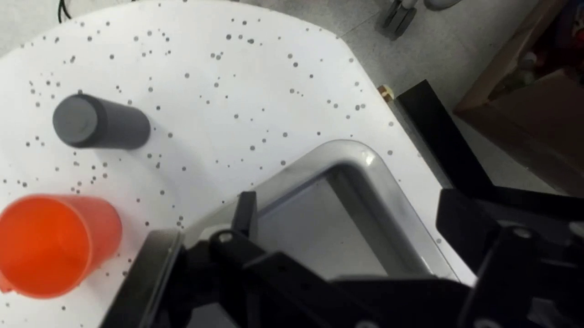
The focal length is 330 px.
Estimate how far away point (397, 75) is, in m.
0.752
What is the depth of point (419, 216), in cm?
20.9
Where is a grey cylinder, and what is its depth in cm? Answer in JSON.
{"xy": [96, 123], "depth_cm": 17.3}
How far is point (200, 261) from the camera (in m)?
0.107
